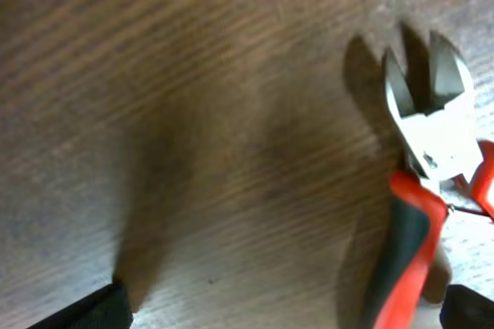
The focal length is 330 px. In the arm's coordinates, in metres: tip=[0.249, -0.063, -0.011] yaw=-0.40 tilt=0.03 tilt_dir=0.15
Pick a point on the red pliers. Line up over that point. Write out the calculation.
Red pliers: at (447, 154)
Going straight down, the gripper lands at: (281, 293)
Offset right in the picture: about 0.035 m
Offset up in the picture: about 0.047 m
Picture right, in the arm's axes = (cos(yaw), sin(yaw)) = (cos(-0.40), sin(-0.40)) = (0.921, -0.389)
Picture up, in the arm's axes = (-sin(yaw), cos(yaw)) = (0.389, 0.921)
Move = offset right * picture right + offset up * picture up = 0.035 * (0.921, -0.389) + 0.047 * (0.389, 0.921) = (0.051, 0.030) m
Target = tip + move = (0.249, -0.063) + (0.051, 0.030) = (0.300, -0.033) m
Distance to move = sqrt(0.051^2 + 0.030^2) = 0.059 m
Lined up before the move (within 0.02 m)? 0.059 >= 0.02, so no
